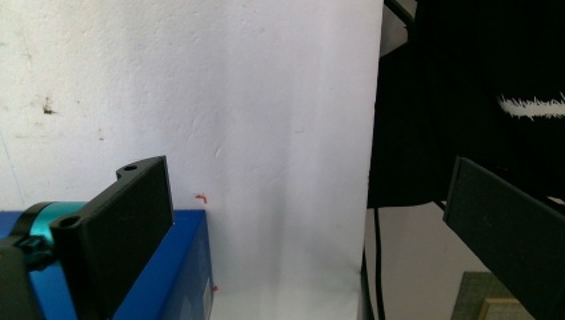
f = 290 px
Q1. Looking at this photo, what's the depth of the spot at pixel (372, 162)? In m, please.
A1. It's about 0.341 metres away.

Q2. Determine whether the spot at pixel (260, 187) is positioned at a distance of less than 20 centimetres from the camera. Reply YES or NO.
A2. NO.

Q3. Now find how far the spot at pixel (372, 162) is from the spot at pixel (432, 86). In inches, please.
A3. I'd say 4.1 inches.

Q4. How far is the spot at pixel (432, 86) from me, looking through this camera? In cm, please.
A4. About 30.9 centimetres from the camera.

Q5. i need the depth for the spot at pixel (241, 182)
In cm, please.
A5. 25.0 centimetres, roughly.

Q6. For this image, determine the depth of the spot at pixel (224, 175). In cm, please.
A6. 24.7 centimetres, roughly.

